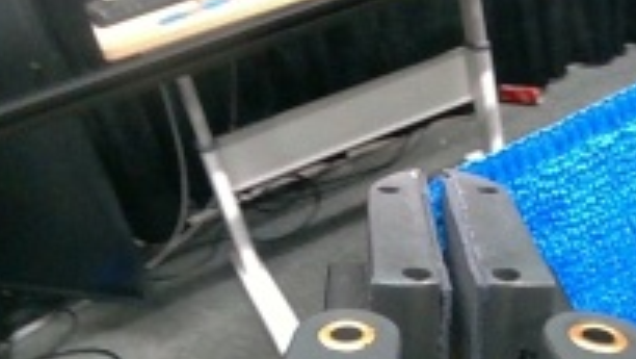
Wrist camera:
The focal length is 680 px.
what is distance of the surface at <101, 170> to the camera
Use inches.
Approx. 55.9 in.
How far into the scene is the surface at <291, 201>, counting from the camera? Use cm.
Approx. 206.2 cm.
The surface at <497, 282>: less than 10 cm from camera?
Yes.
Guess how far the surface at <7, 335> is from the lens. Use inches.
Approx. 70.9 in.
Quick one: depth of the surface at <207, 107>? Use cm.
Approx. 185.0 cm.
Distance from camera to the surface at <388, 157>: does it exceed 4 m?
No.
